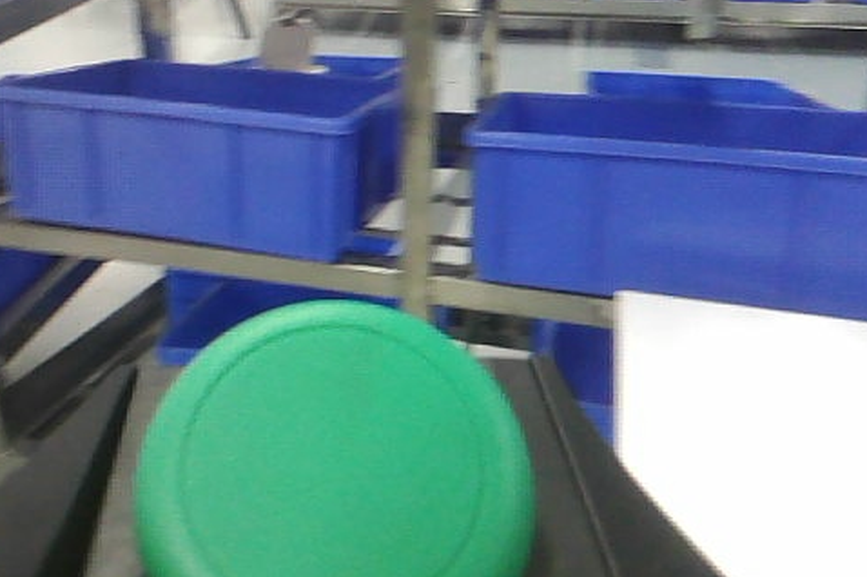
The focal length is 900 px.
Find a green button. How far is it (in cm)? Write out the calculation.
Position in the image: (338, 479)
Endpoints: (136, 484), (535, 484)
Size in the image = 535 − 136 = 399 px
True size ≈ 3.6 cm
Distance = focal length × true size / size in the image = 900 × 3.6 / 399 = 8.1 cm
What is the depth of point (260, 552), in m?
0.08
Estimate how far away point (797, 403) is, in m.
0.72
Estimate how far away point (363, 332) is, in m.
0.09
